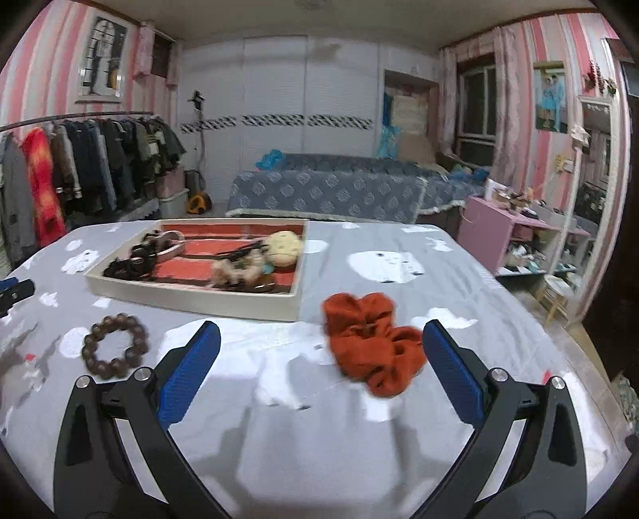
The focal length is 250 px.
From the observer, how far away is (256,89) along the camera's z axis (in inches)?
110.60

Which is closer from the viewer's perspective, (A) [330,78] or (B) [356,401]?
(B) [356,401]

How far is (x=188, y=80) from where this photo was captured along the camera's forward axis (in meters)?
2.59

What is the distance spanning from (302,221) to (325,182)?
1126 millimetres

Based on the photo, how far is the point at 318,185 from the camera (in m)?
1.51

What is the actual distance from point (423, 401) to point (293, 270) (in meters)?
0.24

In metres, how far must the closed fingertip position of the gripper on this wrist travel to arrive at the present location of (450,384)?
0.07

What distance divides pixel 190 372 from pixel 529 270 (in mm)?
2106

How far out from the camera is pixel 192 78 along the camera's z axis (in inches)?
101.75

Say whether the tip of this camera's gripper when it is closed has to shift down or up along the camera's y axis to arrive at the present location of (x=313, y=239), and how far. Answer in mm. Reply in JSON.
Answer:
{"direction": "up", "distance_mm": 63}

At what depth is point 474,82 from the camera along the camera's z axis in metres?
2.18

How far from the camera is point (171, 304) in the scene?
251 millimetres

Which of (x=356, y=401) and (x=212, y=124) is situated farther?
(x=212, y=124)

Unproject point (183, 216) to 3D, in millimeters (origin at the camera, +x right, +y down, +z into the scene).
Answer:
(-1777, -494, 2880)

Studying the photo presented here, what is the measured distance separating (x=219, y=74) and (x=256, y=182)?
2632 millimetres

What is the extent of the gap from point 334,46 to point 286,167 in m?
2.03

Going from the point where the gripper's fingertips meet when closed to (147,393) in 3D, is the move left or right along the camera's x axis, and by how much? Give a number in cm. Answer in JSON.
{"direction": "left", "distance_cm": 5.2}

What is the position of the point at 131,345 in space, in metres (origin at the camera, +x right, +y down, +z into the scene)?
(-0.201, 0.098, 0.194)

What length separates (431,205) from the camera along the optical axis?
1.60m

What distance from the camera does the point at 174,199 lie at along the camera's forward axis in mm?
2625

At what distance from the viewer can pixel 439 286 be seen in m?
0.31

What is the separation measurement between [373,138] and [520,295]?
2.78 m

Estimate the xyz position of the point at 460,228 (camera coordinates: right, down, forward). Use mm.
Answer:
(1081, -198, 1664)

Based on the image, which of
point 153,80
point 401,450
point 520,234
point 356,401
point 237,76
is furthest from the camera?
point 237,76

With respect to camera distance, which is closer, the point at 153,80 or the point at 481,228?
the point at 481,228

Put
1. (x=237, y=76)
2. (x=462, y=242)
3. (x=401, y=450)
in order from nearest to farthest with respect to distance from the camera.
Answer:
(x=401, y=450) → (x=462, y=242) → (x=237, y=76)

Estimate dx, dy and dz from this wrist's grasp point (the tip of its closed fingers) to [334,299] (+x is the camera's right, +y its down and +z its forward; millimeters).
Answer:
(13, 4, 90)
